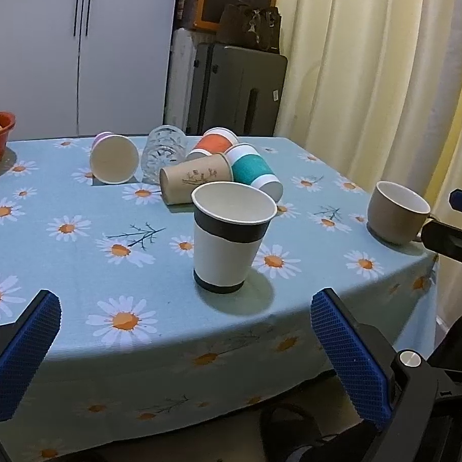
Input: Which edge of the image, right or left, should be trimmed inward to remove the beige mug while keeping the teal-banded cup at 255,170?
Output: right
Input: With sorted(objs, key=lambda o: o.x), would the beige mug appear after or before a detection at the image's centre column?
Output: after
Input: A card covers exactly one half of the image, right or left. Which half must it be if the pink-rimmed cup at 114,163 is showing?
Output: right
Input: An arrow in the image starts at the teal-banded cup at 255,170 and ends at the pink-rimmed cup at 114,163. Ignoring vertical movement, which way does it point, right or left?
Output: left
